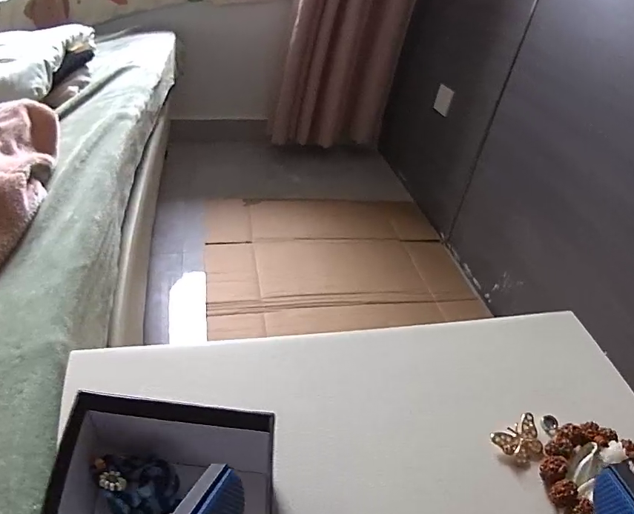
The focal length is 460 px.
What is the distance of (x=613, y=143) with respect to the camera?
69.7 cm

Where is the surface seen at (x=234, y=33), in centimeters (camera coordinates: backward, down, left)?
(-147.4, -79.5, 32.3)

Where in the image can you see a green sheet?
(20, 358)

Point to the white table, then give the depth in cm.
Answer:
(383, 372), 30.9 cm

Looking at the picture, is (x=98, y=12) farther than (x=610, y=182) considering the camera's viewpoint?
Yes

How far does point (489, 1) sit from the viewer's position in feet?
3.510

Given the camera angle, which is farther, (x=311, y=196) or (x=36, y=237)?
(x=311, y=196)

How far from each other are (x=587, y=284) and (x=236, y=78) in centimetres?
136.1

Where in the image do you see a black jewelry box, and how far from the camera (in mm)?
(235, 432), 210 mm

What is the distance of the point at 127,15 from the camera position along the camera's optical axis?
1328mm

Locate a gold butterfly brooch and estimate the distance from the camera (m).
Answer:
(517,437), 0.262 m

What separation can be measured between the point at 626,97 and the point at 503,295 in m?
0.558

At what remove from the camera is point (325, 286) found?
42.66 inches

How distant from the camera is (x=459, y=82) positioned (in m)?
1.224

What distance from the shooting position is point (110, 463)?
0.205 meters

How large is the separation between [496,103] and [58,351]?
1.090 m

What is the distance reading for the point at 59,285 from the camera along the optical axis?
0.351 m

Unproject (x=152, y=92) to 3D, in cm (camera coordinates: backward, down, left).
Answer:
(-87.9, -35.3, 35.6)

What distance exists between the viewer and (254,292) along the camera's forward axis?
1038mm

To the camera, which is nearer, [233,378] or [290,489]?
[290,489]

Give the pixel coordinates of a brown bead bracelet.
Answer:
[563, 460]

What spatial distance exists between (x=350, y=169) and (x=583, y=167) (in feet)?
3.158
